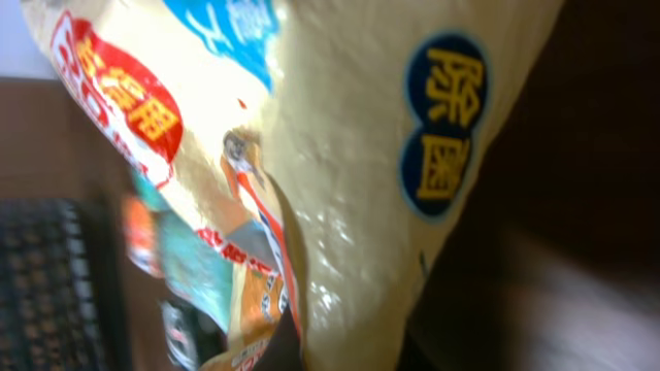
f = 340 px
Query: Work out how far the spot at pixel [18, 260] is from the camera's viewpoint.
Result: 0.452 m
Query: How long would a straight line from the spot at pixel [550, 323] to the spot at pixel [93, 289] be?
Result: 0.620 m
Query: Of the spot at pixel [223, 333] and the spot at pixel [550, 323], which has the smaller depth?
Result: the spot at pixel [550, 323]
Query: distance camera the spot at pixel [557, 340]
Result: 0.097 m
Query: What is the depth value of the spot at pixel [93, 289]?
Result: 0.522 m
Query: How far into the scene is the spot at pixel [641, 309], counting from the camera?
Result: 0.083 m
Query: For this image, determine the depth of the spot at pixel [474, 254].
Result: 0.111 m
